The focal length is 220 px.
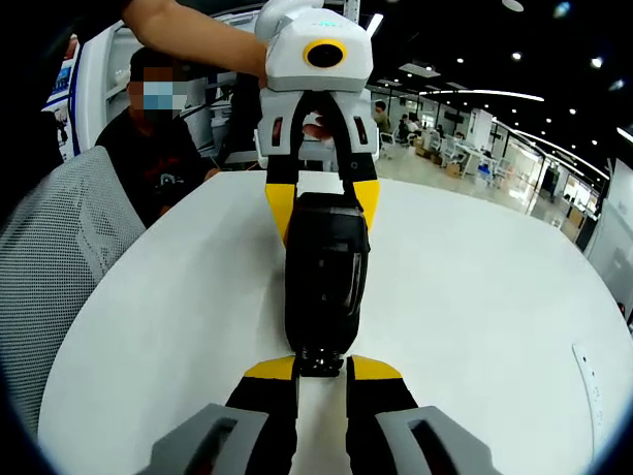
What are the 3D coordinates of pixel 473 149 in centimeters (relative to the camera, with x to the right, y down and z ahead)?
(342.1, -201.4, 362.0)

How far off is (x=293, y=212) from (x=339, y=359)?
0.092 m

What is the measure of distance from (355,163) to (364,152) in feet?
0.039

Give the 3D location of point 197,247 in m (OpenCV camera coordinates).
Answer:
(-0.136, 0.010, 0.225)

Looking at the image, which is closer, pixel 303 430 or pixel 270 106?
pixel 303 430

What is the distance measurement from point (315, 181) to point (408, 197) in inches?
7.45

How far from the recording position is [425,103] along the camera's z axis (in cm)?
445.0

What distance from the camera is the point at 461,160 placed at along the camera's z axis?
3.599 metres

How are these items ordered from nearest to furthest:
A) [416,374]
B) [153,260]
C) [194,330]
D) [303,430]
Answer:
[303,430] < [416,374] < [194,330] < [153,260]

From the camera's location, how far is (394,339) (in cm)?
14.2

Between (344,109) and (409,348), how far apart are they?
7.43 inches

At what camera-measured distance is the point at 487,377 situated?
4.06 inches

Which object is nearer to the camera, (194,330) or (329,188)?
(194,330)

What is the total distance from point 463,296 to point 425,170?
4067 mm

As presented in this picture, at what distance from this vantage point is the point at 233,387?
0.347 ft

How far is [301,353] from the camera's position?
0.391ft

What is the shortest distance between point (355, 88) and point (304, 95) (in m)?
0.042

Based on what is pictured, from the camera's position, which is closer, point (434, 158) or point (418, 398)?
point (418, 398)

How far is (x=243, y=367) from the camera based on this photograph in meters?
0.119

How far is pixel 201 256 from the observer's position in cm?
21.2

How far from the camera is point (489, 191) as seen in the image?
3.235 m

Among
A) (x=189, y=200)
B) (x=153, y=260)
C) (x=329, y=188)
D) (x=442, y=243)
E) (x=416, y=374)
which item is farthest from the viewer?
(x=329, y=188)

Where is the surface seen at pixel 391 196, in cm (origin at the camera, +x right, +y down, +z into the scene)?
(13.9, -7.7, 38.4)
